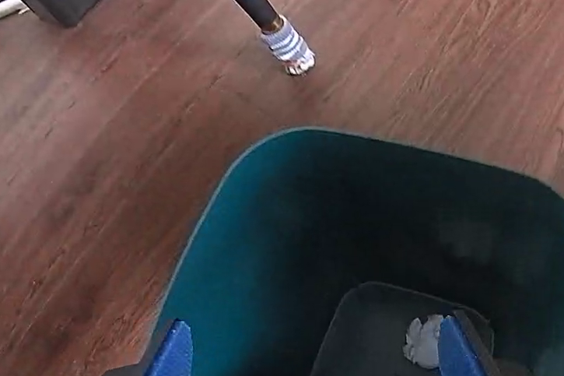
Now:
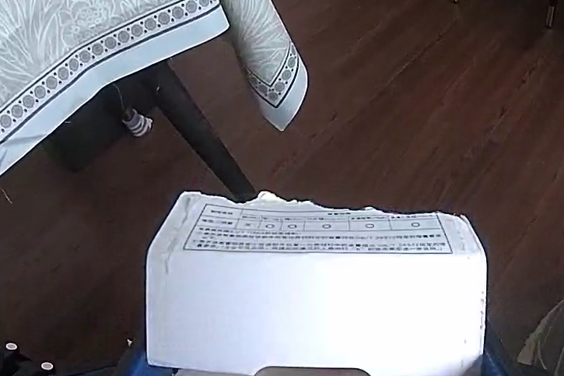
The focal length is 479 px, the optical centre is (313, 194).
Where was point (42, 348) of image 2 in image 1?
[39, 219]
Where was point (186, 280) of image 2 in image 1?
moved
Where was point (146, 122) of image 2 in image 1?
out of view
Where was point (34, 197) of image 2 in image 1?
[25, 62]
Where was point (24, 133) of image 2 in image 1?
out of view
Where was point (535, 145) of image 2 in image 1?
out of view
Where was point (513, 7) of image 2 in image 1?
out of view
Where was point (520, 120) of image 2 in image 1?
out of view
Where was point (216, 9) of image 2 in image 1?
out of view
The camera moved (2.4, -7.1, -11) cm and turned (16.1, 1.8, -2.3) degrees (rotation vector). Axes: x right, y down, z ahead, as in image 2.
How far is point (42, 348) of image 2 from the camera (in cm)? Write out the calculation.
Match in image 1: (39, 219)
Lens distortion: too large to triangulate
Estimated depth ≈ 76.4 cm
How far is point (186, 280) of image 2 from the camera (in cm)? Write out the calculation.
Match in image 1: it moved, so can't triangulate
Estimated depth ≈ 10.1 cm
